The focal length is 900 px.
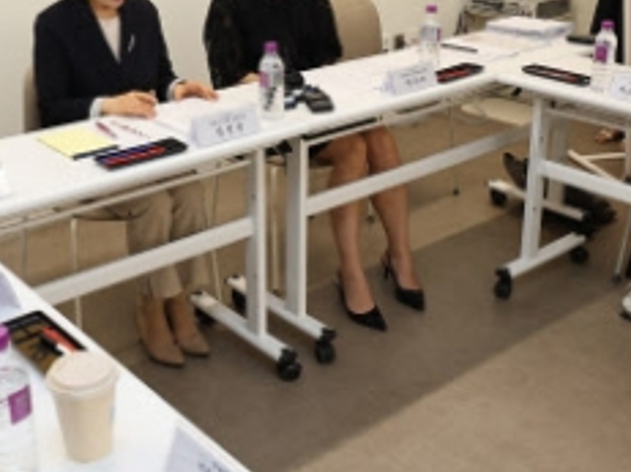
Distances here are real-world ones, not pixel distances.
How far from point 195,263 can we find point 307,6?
934mm

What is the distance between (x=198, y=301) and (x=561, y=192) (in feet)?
5.33

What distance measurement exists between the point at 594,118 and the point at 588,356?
0.77 m

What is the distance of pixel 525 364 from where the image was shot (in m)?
2.77

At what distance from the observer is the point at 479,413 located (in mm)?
2545

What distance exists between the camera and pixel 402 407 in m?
2.56

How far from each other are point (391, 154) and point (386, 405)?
86cm

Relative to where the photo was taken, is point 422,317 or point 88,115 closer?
point 88,115

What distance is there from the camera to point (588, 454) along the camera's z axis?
241 cm

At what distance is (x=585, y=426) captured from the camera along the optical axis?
98.7 inches

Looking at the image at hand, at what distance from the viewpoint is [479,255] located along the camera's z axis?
3.41 m

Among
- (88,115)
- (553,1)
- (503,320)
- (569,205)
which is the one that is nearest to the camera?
(88,115)

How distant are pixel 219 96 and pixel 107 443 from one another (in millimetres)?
1608

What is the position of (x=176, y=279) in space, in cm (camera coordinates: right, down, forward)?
(-42, 12, 269)

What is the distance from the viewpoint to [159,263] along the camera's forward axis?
7.94 feet

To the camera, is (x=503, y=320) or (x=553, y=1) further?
(x=553, y=1)

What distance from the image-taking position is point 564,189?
372 cm

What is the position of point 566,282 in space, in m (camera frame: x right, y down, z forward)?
(0.87, 0.15, 3.24)

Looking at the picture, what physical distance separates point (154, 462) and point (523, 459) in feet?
4.63

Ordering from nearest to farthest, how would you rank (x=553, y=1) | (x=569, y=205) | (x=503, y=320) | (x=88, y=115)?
(x=88, y=115), (x=503, y=320), (x=569, y=205), (x=553, y=1)

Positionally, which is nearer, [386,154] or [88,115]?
[88,115]

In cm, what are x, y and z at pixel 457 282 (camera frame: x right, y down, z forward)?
(49, 15, 322)

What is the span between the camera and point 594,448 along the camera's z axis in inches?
95.5
